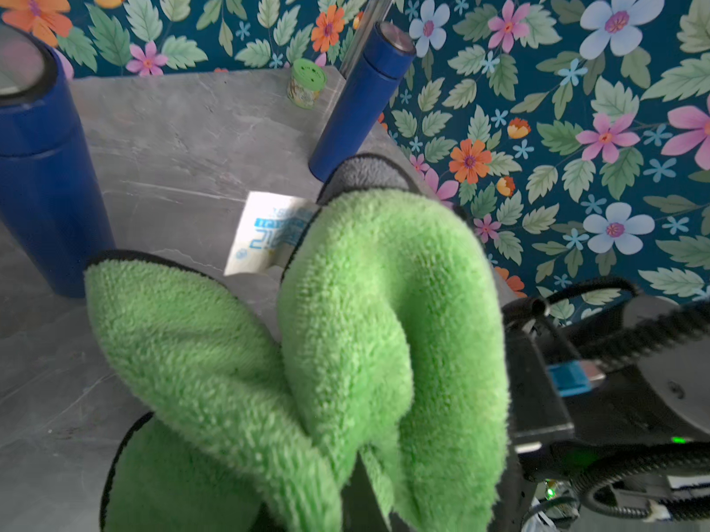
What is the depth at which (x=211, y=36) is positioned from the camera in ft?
1.617

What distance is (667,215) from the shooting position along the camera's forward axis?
49.4cm

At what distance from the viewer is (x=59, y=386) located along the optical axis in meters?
0.244

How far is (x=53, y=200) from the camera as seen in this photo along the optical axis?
17.9 centimetres

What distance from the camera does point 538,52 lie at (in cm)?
52.5

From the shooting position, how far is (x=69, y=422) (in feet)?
0.779

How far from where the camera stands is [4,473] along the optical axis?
0.206m

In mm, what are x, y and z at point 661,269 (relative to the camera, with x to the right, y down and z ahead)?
(477, 6, 519)

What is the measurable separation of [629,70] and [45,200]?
69.5 centimetres

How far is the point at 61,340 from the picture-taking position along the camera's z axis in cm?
25.8

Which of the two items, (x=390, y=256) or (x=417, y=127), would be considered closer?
(x=390, y=256)

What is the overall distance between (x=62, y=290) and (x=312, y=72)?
0.532m

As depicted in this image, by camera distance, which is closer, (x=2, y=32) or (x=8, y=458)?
(x=2, y=32)

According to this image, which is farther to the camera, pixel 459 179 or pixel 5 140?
pixel 459 179

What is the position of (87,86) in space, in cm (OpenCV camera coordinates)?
(-38.3, -24.1, 39.0)

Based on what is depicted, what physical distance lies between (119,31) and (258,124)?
22.1cm

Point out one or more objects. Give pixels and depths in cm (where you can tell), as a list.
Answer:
- green cloth [373, 322]
- white tag [269, 236]
- small green-lidded jar [305, 85]: 56.3 cm

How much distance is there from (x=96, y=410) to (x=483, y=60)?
2.456ft
